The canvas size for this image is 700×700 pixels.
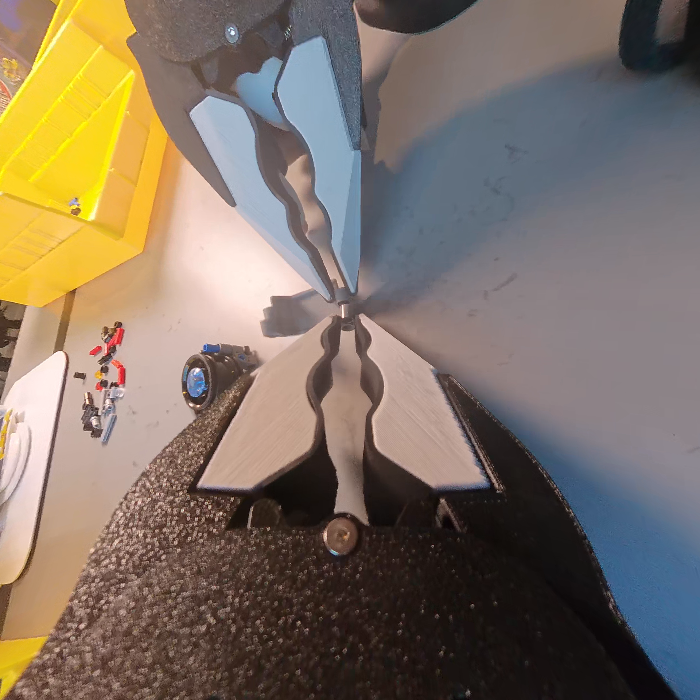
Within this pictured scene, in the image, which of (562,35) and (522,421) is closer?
(522,421)

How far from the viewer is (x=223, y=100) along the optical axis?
126mm

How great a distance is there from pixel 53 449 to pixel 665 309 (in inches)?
18.43

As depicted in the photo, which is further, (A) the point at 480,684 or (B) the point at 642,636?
(B) the point at 642,636

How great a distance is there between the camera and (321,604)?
0.044m

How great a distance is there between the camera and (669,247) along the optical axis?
0.344 ft

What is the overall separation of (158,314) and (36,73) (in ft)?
1.052

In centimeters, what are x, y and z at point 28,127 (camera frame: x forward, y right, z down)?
(37.2, -40.7, -28.2)

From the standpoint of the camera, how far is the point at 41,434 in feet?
1.017

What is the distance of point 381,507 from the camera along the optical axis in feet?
0.423

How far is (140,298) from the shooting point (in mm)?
291

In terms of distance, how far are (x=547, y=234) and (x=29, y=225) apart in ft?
1.283

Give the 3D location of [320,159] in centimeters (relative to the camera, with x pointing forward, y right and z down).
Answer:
(13.0, -1.3, -8.5)

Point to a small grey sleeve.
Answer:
(345, 325)

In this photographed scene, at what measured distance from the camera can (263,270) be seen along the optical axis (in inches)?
8.28

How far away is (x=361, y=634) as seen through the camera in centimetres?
4.1

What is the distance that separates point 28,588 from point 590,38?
0.535 m

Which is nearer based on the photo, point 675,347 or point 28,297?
point 675,347
